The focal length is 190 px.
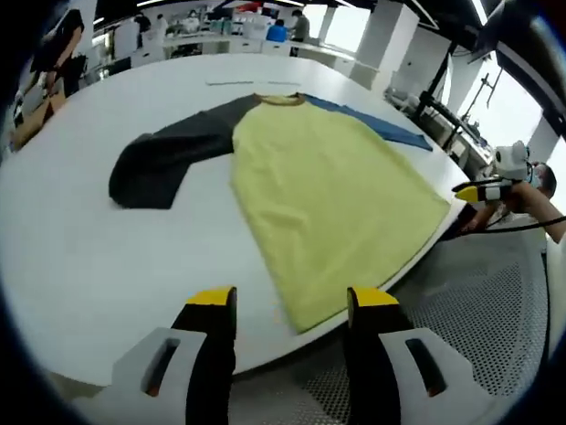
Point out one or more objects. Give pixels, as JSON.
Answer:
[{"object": "white table", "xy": [82, 257]}]

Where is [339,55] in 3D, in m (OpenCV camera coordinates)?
(0.840, -2.426, 2.173)

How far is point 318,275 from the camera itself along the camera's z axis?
0.172 metres

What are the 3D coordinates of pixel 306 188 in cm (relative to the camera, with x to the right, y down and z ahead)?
(2.9, -2.9, 23.7)

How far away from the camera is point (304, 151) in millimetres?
284

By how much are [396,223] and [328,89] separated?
1.821 ft

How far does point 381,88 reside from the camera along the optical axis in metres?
3.097

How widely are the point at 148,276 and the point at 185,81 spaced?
0.560 meters

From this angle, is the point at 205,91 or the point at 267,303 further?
the point at 205,91

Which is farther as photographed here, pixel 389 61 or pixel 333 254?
pixel 389 61

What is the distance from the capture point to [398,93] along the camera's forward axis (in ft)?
7.859

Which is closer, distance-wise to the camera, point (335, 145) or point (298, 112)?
point (335, 145)

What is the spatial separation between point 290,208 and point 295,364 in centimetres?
15.6

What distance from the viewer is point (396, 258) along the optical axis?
19.9 centimetres

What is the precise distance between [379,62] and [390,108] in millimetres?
3556

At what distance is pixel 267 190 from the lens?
22.2cm

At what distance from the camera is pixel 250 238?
0.603 ft

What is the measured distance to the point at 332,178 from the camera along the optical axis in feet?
0.846
